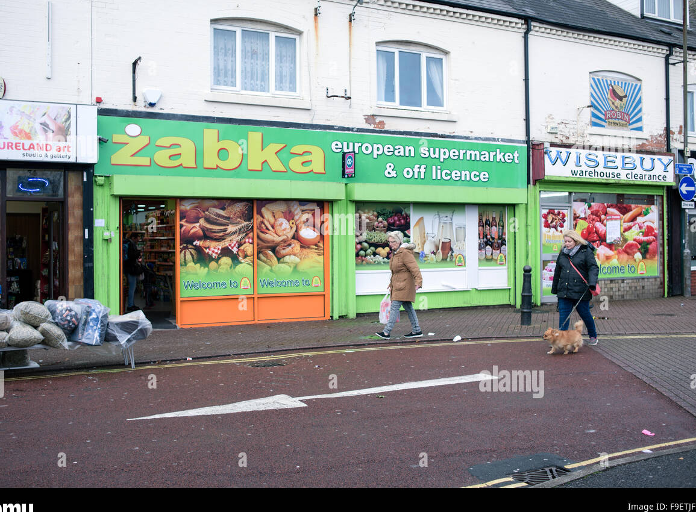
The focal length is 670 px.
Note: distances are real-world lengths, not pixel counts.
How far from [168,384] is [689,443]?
564 centimetres

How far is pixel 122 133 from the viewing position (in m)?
12.4

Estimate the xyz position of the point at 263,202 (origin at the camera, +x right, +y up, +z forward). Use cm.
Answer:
(-176, 112, 1383)

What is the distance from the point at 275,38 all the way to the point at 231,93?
5.42 ft

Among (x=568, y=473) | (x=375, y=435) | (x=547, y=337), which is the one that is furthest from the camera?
(x=547, y=337)

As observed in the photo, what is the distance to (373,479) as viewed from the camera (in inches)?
189

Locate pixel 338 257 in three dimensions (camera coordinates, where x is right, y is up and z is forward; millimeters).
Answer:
(-210, -32, 14468)

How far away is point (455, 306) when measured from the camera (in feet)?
52.7

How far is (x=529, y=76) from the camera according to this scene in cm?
1690

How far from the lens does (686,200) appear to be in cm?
1827

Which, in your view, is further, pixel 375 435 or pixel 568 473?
pixel 375 435

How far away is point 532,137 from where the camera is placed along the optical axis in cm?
1698

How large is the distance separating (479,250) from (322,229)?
168 inches

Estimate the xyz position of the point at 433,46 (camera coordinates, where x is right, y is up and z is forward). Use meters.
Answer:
(2.02, 4.96, 15.77)

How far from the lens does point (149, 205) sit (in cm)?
1380

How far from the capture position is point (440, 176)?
51.3 feet

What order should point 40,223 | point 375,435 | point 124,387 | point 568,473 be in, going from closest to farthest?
point 568,473 < point 375,435 < point 124,387 < point 40,223

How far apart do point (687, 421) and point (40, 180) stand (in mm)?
10712

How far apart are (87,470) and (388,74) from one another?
1225 cm

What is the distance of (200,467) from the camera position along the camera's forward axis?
5050 mm

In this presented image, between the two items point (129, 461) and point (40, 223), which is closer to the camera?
point (129, 461)

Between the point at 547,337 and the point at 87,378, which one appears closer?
the point at 87,378

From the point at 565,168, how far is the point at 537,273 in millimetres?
2772
